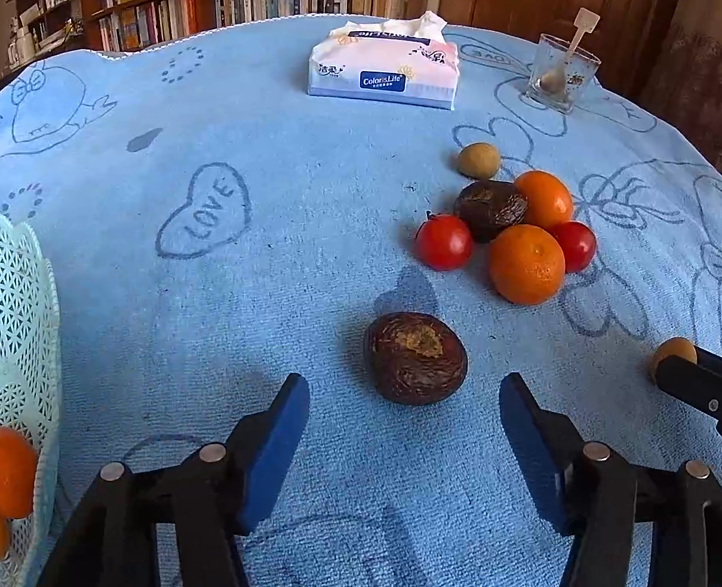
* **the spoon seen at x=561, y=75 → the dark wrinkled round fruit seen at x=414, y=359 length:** 34.9 centimeters
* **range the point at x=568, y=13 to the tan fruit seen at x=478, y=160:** 127.4 centimeters
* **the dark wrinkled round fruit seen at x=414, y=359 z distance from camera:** 12.9 centimeters
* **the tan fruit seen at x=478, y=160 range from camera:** 21.7 centimeters
